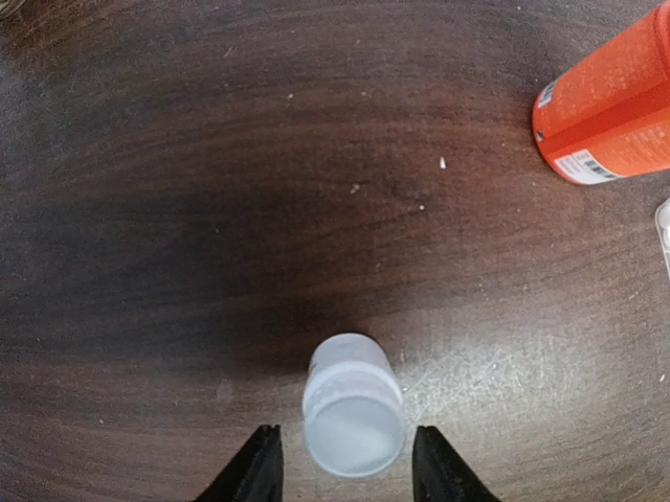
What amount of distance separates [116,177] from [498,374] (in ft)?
0.665

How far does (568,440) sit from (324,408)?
15.6 centimetres

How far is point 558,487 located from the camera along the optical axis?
153mm

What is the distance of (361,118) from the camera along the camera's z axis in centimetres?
14.1

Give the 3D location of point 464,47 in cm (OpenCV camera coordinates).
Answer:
(5.7, -10.2, 14.0)

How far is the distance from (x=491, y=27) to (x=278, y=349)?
7.29 inches

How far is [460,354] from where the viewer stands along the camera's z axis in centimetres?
14.7

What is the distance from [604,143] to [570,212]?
51 millimetres

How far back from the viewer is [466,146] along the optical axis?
143mm

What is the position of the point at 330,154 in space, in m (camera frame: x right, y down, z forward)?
(-0.006, -0.045, 0.142)

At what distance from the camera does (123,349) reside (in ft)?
0.474

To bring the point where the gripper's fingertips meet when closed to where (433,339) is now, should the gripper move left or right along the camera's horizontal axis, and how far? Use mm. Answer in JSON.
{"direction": "right", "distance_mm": 37}

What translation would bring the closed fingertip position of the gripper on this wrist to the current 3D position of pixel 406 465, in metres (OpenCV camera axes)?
(0.029, 0.046, 0.056)

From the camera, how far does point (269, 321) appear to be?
145 millimetres

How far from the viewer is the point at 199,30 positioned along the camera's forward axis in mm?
138

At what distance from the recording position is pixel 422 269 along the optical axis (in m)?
0.145

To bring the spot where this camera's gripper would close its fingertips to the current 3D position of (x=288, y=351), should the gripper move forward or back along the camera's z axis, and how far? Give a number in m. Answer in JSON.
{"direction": "forward", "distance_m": 0.053}

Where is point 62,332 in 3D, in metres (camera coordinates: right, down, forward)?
(-0.150, 0.038, 0.144)

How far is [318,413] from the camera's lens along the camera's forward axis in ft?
0.288

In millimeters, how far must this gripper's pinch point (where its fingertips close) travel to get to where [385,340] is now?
59

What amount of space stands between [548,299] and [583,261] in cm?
2.8

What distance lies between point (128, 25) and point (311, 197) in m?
0.145
